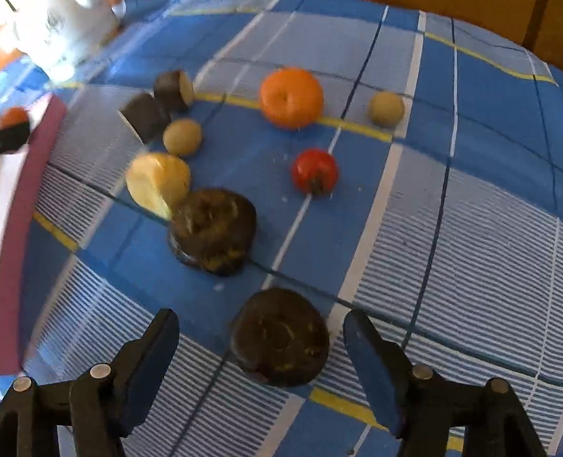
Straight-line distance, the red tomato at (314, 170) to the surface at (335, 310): 73 mm.
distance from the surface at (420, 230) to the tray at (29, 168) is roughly 319 mm
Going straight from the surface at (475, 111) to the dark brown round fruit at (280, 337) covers 212 mm.
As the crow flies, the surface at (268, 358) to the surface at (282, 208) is 85 mm.
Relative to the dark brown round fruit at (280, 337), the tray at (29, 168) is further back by 76 mm.
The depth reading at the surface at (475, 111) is 175 mm.
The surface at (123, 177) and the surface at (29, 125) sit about 91 mm from each other.
